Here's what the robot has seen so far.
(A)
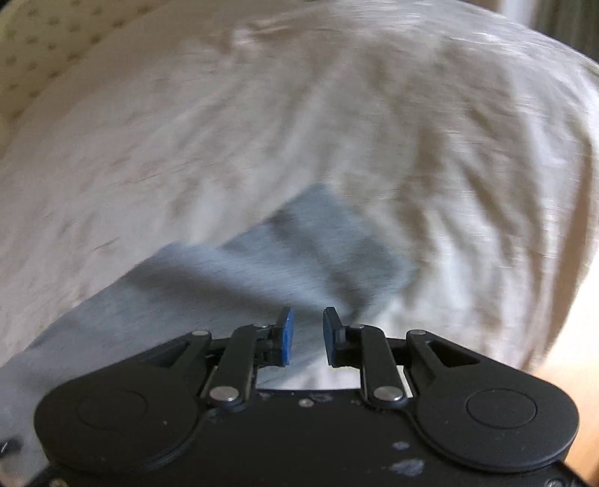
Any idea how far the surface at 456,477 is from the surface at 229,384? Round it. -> 2 inches
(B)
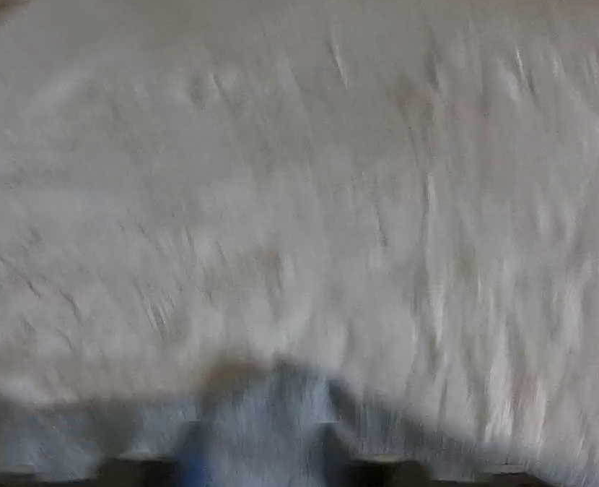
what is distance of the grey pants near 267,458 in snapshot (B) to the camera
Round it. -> 11 inches
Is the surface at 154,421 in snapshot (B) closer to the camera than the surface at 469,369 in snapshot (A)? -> No
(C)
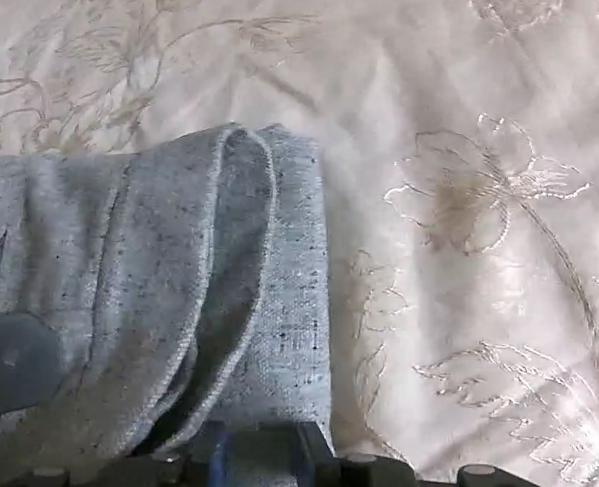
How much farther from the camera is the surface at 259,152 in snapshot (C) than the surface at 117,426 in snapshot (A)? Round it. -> 6 inches
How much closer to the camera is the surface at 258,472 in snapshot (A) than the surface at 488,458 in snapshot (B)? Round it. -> 9 inches
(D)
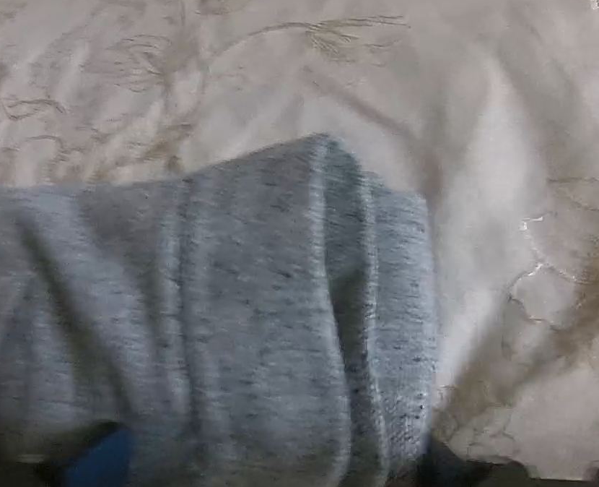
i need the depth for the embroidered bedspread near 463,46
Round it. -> 8 inches
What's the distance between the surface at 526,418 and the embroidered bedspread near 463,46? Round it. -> 6 inches
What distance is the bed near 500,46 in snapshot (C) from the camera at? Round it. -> 11 inches
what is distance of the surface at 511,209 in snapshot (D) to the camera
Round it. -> 7 inches
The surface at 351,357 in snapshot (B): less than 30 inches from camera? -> Yes
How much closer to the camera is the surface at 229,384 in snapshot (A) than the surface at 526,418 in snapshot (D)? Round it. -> 3 inches
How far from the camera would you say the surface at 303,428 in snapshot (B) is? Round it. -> 11 inches
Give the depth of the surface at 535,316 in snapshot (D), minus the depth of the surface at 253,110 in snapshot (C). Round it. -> -5 inches
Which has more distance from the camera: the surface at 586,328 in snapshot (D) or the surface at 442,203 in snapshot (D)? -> The surface at 442,203 in snapshot (D)
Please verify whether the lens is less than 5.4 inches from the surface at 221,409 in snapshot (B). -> No
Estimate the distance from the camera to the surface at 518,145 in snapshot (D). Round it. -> 7 inches
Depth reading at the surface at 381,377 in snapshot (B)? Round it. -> 12 inches
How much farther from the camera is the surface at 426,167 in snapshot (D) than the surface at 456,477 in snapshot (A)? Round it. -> 6 inches
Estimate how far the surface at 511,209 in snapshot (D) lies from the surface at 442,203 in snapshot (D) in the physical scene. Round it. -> 1 inch
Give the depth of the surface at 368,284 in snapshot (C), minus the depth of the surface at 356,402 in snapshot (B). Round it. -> -3 inches
